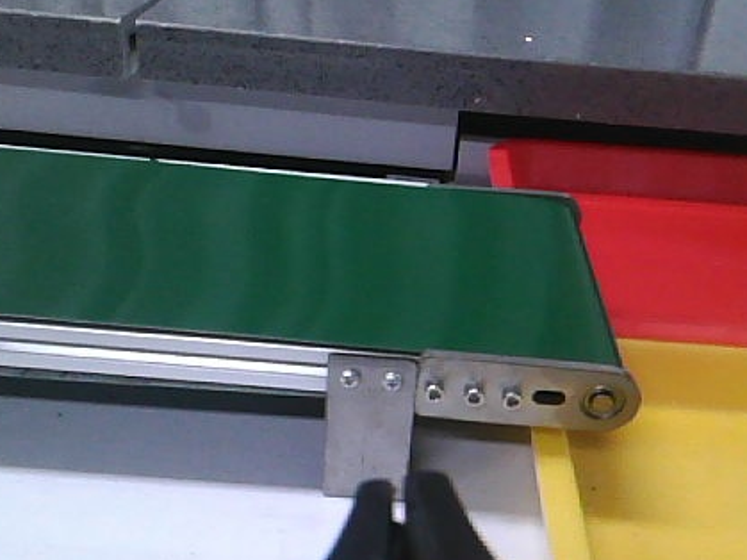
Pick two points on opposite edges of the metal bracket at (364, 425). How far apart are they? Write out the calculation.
Actual size ~ 3.2 cm
Opposite edges: (327, 424), (411, 427)
Size in the image = sqrt((411 - 327)**2 + (427 - 424)**2) = 84 px
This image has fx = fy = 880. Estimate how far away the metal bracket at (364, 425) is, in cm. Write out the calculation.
Distance from the camera = focal length * actual size / size in the image = 880 * 3.2 / 84 = 33.5 cm
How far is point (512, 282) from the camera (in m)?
0.370
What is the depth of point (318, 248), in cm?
38.2
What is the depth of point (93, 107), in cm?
62.0
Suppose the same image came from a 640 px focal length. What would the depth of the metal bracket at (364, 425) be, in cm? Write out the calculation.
Distance from the camera = focal length * actual size / size in the image = 640 * 3.2 / 84 = 24.4 cm
